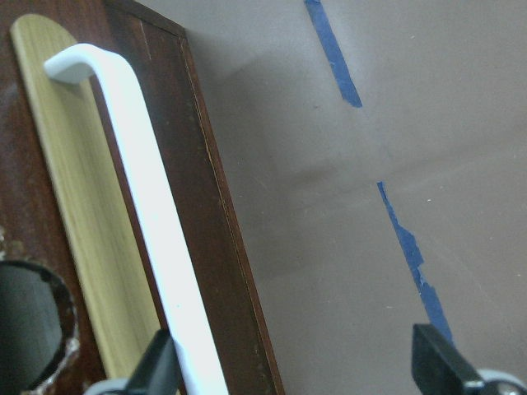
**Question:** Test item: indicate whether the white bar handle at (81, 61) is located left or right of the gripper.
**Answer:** left

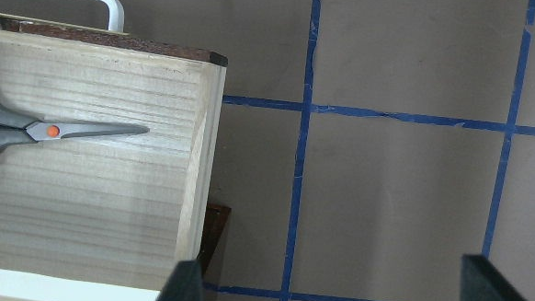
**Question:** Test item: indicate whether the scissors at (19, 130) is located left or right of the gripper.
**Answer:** left

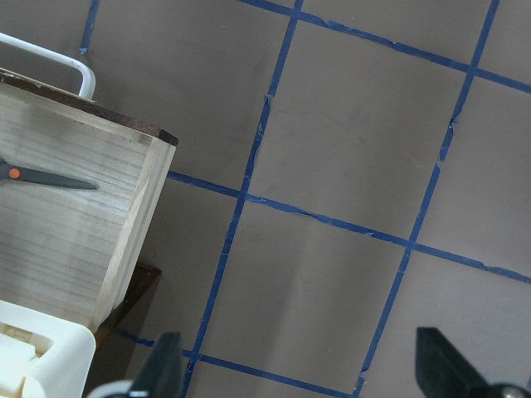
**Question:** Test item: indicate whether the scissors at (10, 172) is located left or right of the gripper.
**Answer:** left

